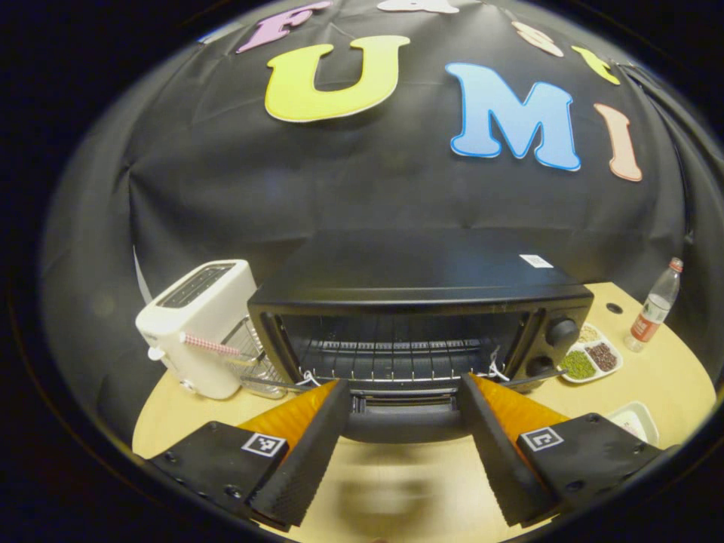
Q: Range to the black electric oven at (419, 302) (centimeters)? Roughly is fine. Reply in plain English.
A: Around 19 cm.
Q: is the white toaster at (200, 324) nearer to camera compared to the spot at (556, 343)
Yes or no?
A: no
Q: If I'm looking through this camera, how far away is the dish at (589, 358) (centimeters)? Roughly is fine. Reply in plain English.
A: Roughly 24 cm.
Q: Camera distance of the door handle at (403, 424) (centimeters)? Roughly is fine. Reply in plain English.
A: Approximately 13 cm.
Q: Say how far the dish at (589, 358) is from the spot at (434, 370). Give it in centimeters. Roughly is fine. Reply in plain English.
A: About 29 cm apart.
Q: Depth order question: does the spot at (424, 445) come after the spot at (473, 366) going away from the camera? Yes or no?
A: no
Q: Is the distance from the camera to the spot at (434, 370) greater than the distance to the spot at (528, 337)? Yes or no?
A: yes
